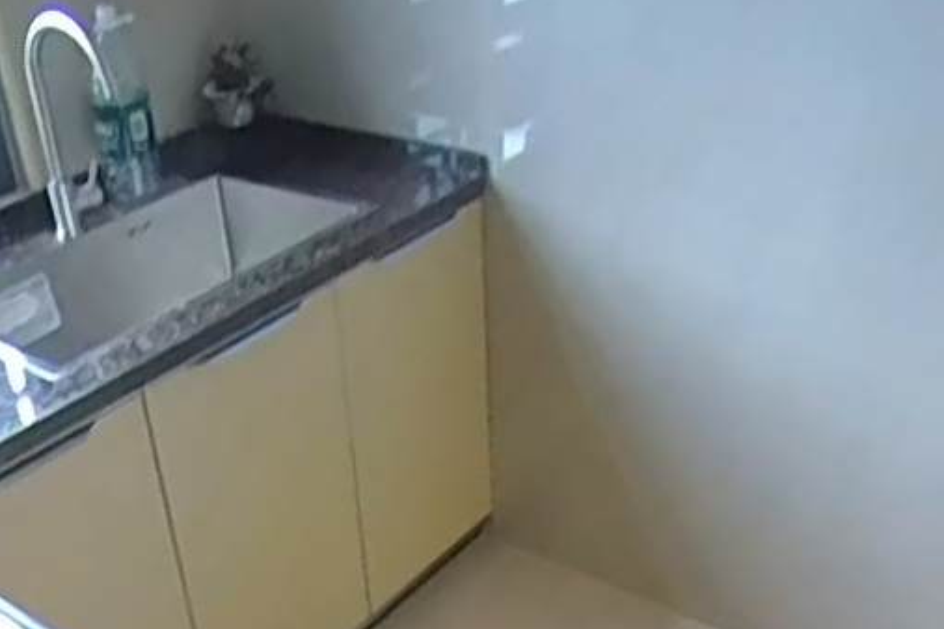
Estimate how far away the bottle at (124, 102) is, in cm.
179.4
